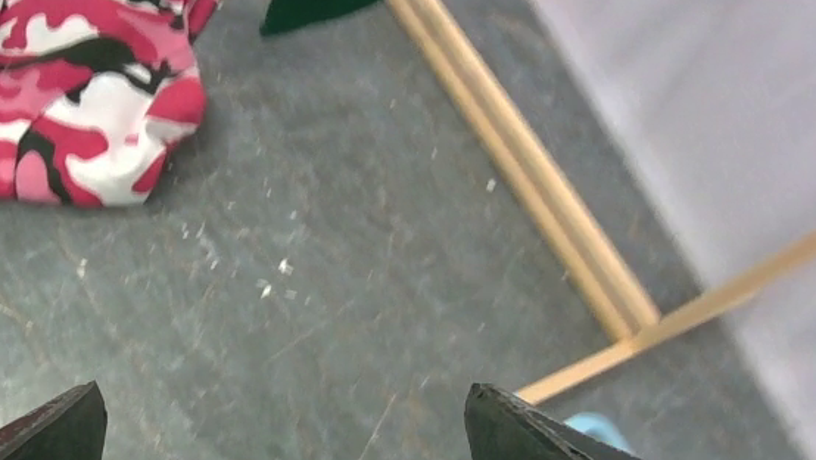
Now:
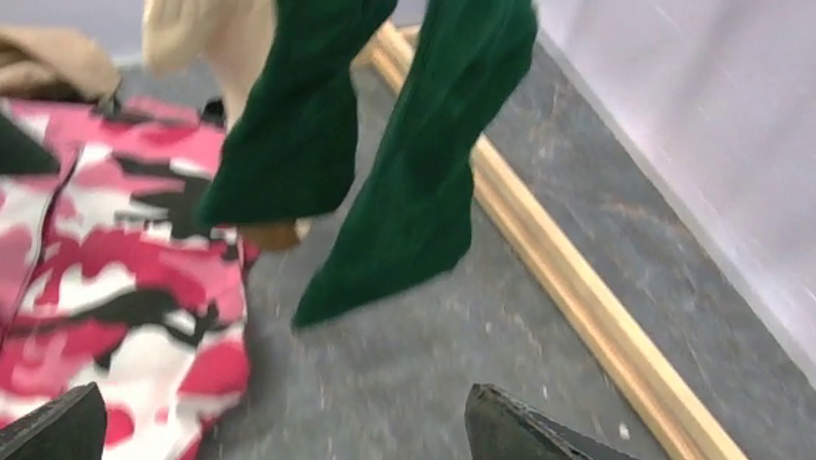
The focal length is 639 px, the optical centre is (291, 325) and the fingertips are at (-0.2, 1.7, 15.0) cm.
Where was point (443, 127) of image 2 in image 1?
out of view
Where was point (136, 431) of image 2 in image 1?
[109, 149]
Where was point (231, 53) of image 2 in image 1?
out of view
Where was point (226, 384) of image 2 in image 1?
[185, 113]
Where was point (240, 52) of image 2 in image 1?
out of view
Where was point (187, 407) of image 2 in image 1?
[154, 128]
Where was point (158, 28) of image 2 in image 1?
out of view
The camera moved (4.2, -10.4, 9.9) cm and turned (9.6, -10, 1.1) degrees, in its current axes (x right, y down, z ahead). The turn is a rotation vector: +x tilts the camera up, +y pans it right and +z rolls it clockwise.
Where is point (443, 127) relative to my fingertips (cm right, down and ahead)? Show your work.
Match in image 1: out of view, so can't triangulate
Estimated depth ≈ 19.0 cm
Right of the camera = (x - centre x) * depth / focal length = (443 - 291) * 19.0 / 639 = 4.5 cm
Down from the camera = (y - centre y) * depth / focal length = (127 - 325) * 19.0 / 639 = -5.9 cm
Offset = (right, down, depth) - fingertips = (4.5, -5.9, 19.0) - (-0.2, 1.7, 15.0) = (4.7, -7.6, 4.0) cm
If I closed now, would that point be between the fingertips? no
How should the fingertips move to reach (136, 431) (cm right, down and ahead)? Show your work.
Match in image 1: (109, 149)
Lens distortion: small
Corrected for the turn = (109, 149) rotated by (-9.6, 10, -1.1) degrees = (227, 266)
Disparity in y = 266 - 431 = -165 px
Pixels from centre = 266 - 325 = -59 px
Depth = (focal length * move down - pixels from centre * move ahead) / disparity = (639 * (-10.4) - (-59) * 9.9) / (-165) = (-6645.6 - (-584.1)) / (-165) = -6061.5 / (-165) = 36.7 cm
Right of the camera = (x - centre x) * depth / focal length = (136 - 291) * 36.7 / 639 = -8.9 cm
Down from the camera = (y - centre y) * depth / focal length = (431 - 325) * 36.7 / 639 = 6.1 cm
Offset = (right, down, depth) - fingertips = (-8.9, 6.1, 36.7) - (-0.2, 1.7, 15.0) = (-8.7, 4.4, 21.7) cm
If I closed now, would that point be between the fingertips? no
